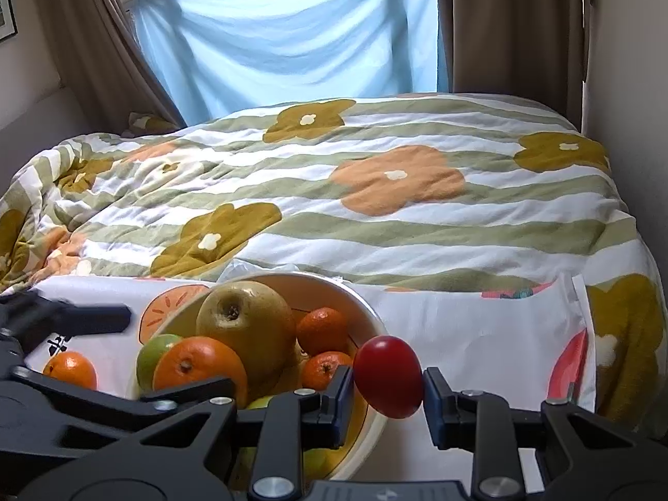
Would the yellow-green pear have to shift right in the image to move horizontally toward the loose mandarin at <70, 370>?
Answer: no
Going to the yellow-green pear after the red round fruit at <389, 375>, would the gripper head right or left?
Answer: left
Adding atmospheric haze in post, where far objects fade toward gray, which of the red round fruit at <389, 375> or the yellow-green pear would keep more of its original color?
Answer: the red round fruit
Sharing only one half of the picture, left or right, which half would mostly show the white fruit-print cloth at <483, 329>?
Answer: right
